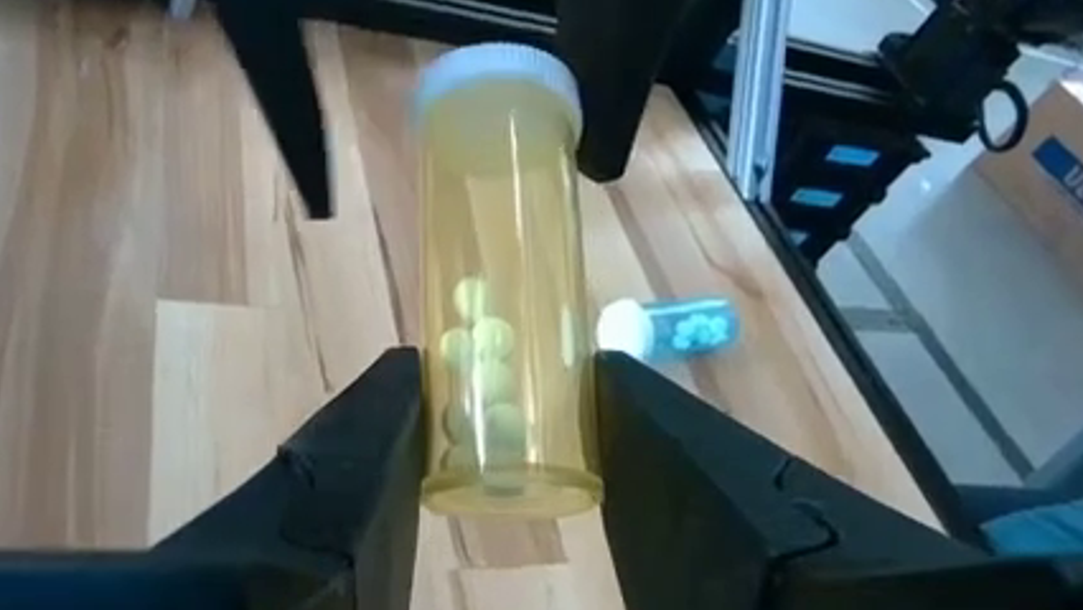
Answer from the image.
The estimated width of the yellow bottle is 2.2 centimeters.
